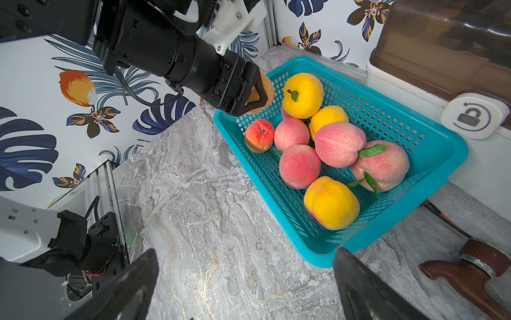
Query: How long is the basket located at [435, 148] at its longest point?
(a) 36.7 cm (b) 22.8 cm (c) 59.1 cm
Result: a
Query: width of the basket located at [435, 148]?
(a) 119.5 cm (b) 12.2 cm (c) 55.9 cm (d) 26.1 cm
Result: d
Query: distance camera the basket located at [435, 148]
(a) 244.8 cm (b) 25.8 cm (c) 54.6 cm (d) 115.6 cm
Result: b
